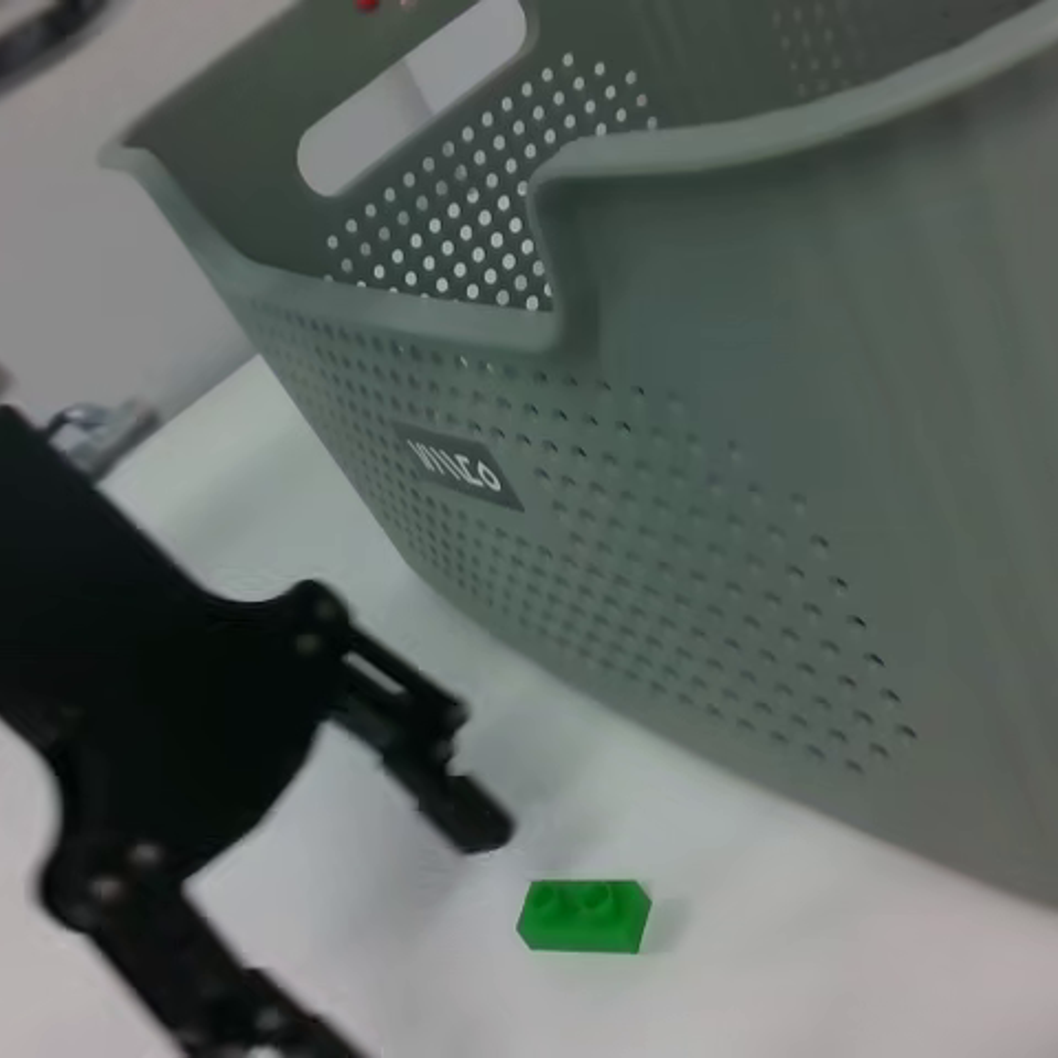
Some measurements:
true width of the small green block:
1.8cm
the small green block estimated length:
3.3cm
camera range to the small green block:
33.8cm
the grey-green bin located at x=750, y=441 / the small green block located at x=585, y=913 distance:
15.4cm
